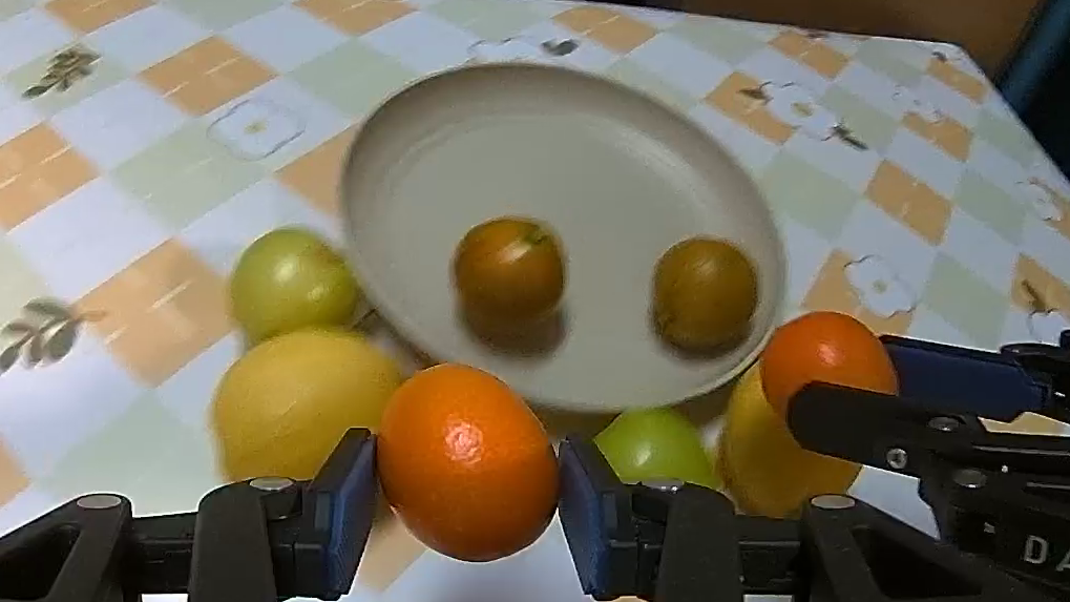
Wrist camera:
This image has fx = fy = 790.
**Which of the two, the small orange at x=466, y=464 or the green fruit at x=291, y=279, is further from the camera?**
green fruit

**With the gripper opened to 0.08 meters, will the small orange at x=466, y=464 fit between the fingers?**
Yes

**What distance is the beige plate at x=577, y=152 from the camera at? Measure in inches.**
15.1

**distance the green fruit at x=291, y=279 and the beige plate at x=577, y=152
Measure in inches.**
6.9

